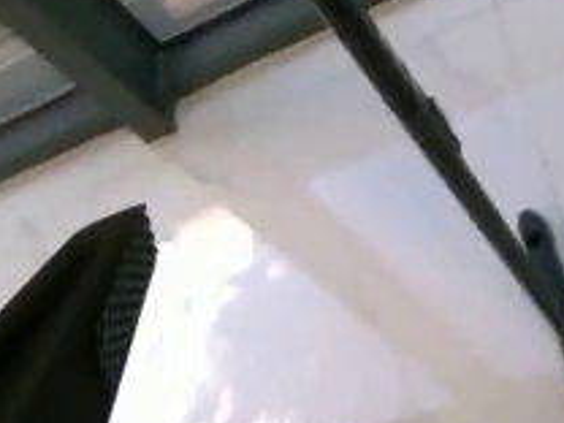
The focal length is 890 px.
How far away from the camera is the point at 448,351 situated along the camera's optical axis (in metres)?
1.143

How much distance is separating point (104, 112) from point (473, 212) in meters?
0.989

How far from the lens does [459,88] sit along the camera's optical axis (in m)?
1.324

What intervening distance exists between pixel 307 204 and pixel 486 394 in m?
0.429

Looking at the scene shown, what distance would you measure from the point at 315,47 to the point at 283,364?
54.9cm

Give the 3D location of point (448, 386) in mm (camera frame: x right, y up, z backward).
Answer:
(217, -227, -1120)

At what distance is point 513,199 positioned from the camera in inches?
46.99

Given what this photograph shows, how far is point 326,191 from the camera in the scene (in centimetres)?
136.4

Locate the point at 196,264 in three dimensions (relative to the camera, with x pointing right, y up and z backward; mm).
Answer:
(-128, -85, -1426)

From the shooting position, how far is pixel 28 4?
1.345 metres

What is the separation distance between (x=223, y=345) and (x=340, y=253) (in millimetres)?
222

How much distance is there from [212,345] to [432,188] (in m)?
0.401

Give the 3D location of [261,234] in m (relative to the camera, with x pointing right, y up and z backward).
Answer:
(-0.026, -0.037, -1.390)

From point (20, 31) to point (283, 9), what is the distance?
409 mm

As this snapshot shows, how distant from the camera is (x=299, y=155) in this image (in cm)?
142.3

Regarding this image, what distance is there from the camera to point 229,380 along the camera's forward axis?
1.297 metres

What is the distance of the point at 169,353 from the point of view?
137.6 cm

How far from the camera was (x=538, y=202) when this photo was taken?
1.173 m
